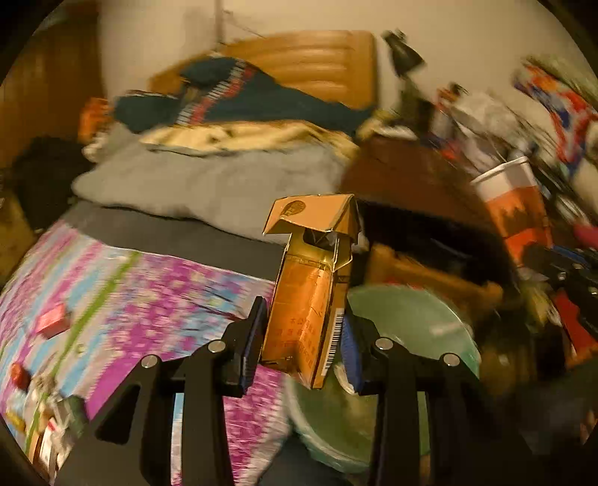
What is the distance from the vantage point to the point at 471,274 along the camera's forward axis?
0.524 metres

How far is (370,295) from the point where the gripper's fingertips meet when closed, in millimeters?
210

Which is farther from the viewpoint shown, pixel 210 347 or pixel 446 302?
pixel 446 302

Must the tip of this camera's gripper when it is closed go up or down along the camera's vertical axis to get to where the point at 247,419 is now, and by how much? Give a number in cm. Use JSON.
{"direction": "down", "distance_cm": 18.4}

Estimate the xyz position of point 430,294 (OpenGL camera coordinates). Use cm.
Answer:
(18.3, -6.7, -28.3)

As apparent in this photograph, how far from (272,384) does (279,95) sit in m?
0.869

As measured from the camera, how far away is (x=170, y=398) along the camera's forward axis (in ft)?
0.197

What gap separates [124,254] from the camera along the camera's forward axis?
0.477 m

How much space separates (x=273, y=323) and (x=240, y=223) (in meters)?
0.391

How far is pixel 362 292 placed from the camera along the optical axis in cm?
30.6

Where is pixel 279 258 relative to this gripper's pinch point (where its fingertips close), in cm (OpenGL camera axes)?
(-4.2, 1.2, -30.6)

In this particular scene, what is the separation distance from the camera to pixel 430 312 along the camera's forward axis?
289 millimetres

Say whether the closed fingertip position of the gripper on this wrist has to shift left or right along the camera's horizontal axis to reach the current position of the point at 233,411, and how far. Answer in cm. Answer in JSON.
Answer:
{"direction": "left", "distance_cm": 8.7}

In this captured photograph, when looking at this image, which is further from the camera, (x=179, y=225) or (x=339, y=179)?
(x=179, y=225)

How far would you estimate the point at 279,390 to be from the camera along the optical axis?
255 mm

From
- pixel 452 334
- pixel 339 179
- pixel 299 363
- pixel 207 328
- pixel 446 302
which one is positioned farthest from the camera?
pixel 339 179

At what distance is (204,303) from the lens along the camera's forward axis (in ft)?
1.183

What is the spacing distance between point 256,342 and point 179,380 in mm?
38

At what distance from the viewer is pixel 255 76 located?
2.684 ft

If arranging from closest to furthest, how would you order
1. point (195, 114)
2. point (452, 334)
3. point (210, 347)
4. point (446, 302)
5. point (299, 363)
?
point (210, 347) → point (299, 363) → point (452, 334) → point (446, 302) → point (195, 114)

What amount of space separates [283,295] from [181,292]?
34.8 cm

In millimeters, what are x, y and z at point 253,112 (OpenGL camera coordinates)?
(-160, 452, -664)

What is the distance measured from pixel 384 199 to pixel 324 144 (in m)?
0.324

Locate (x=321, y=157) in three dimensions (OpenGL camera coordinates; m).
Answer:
(0.053, 0.230, -0.555)

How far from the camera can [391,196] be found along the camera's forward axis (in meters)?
0.396

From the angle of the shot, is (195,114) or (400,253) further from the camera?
(195,114)

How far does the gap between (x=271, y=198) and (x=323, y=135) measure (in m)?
0.323
